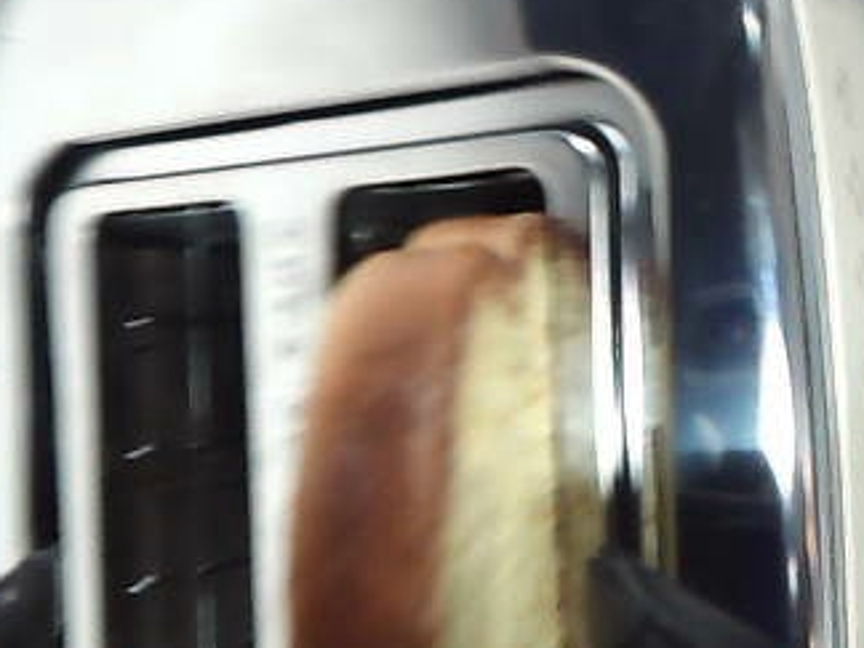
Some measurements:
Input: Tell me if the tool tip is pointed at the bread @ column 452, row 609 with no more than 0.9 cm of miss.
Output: no
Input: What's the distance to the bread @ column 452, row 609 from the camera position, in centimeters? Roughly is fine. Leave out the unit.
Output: 15
